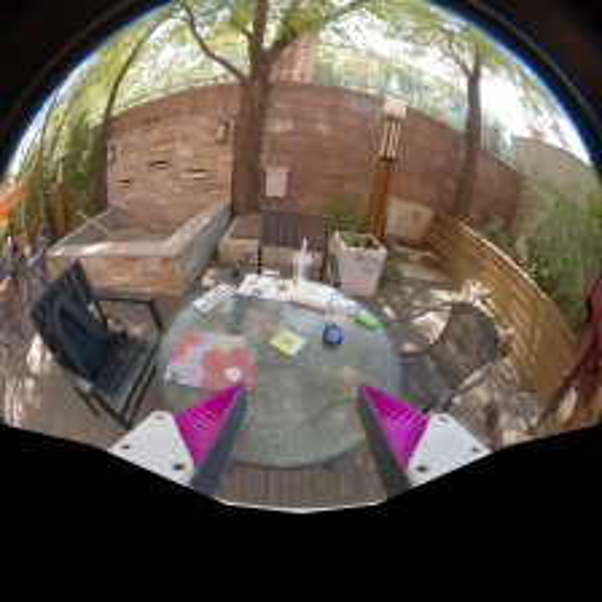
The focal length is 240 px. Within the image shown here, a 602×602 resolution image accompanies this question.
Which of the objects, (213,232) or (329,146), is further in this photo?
(329,146)

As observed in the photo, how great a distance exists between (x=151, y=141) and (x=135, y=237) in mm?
1634

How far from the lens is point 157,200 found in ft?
10.06

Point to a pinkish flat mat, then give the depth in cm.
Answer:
(210, 353), 65.3 cm

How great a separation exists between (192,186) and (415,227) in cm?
362.3

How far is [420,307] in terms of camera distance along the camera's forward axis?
89.95 inches

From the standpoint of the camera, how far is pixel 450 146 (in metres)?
2.69

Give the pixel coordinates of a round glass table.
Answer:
(302, 404)

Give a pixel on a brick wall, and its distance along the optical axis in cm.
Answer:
(296, 149), 297.8 cm

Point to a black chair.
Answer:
[124, 369]

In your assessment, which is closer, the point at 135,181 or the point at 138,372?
the point at 138,372

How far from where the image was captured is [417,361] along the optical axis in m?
1.19

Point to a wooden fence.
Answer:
[511,283]

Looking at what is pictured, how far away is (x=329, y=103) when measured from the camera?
98.99 inches

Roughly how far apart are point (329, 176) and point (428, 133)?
192.7 centimetres

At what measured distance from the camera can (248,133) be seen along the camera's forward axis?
98.63 inches

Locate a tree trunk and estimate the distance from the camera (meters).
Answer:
[256, 108], 2.329 meters

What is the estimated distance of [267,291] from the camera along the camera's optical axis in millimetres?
935

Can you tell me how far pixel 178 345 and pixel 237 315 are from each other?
236 millimetres

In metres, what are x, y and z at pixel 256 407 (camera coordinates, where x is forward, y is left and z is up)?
(0.536, 0.111, -0.266)

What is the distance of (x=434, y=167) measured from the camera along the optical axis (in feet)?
9.76

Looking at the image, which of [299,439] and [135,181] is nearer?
[299,439]

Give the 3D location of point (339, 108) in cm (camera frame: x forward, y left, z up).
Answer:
(256.9, -57.3, 284.0)
